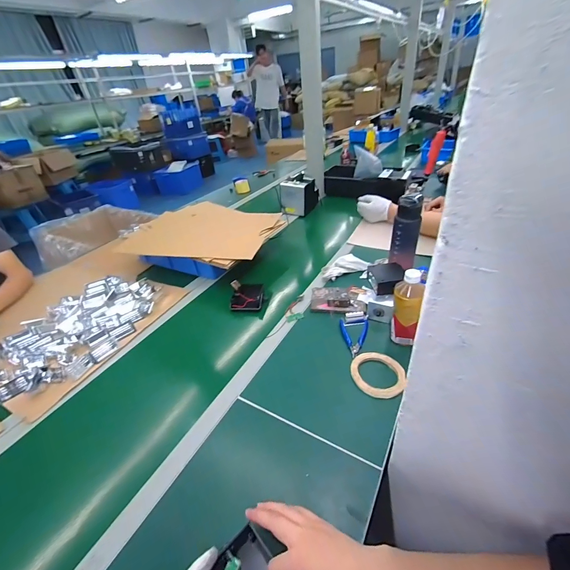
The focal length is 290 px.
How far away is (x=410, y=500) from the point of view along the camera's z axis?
51.7cm

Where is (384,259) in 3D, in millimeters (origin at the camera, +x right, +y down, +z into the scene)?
(317, -79, 926)

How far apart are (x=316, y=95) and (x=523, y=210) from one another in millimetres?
1359

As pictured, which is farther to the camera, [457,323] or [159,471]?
[159,471]

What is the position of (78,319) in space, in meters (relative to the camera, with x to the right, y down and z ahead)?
(-0.604, 0.100, 0.854)

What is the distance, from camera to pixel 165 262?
1073mm

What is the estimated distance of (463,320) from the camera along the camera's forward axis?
29.1cm

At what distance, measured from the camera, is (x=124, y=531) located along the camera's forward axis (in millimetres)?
449

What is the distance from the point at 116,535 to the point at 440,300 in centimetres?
57.2

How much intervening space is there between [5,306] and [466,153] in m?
1.230

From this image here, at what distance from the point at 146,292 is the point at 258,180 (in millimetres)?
1336

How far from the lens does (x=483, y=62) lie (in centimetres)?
18.8

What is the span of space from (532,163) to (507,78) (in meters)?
0.060

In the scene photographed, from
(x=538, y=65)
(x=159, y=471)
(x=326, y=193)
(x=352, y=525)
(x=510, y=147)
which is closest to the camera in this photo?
(x=538, y=65)

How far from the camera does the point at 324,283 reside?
2.993 feet

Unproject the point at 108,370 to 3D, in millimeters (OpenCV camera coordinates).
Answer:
(-453, 219, 748)

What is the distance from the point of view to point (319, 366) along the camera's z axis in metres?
0.708

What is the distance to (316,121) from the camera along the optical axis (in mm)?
1382

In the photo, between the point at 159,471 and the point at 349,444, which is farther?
the point at 349,444

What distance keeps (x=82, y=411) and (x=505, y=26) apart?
92.4 cm

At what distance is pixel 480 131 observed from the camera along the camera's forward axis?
0.205 meters

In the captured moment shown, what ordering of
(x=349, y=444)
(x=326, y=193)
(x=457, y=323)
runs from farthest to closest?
1. (x=326, y=193)
2. (x=349, y=444)
3. (x=457, y=323)

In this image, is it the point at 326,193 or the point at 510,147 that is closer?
the point at 510,147
